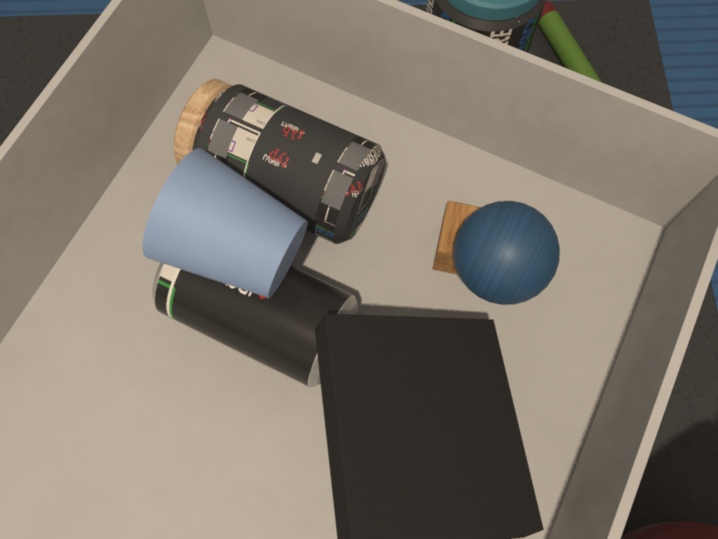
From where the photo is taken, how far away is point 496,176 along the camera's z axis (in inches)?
21.99

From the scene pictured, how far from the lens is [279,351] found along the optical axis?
1.490ft

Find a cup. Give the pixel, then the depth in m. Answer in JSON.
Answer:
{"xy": [222, 227], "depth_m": 0.407}

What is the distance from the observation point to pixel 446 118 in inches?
21.71

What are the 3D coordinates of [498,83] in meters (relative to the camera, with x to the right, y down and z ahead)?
(0.092, -0.124, 0.487)

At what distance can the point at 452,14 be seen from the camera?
0.48m

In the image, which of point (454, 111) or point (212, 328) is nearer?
point (212, 328)

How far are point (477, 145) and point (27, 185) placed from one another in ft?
1.05

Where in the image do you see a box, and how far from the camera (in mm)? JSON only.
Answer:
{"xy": [422, 430], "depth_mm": 409}

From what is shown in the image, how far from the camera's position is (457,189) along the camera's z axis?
55.5 cm

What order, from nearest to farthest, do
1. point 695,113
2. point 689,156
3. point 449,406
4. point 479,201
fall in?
point 449,406 < point 689,156 < point 479,201 < point 695,113

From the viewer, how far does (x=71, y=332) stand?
0.51 meters

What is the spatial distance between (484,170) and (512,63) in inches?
4.37

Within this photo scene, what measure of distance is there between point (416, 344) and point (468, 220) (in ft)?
0.28

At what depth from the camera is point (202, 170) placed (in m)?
0.41

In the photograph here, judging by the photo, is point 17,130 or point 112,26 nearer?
point 17,130

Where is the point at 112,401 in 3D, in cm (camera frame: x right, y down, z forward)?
(-16.7, 8.9, 49.7)

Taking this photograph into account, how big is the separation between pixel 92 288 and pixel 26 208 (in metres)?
0.08

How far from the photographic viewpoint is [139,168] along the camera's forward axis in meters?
0.56
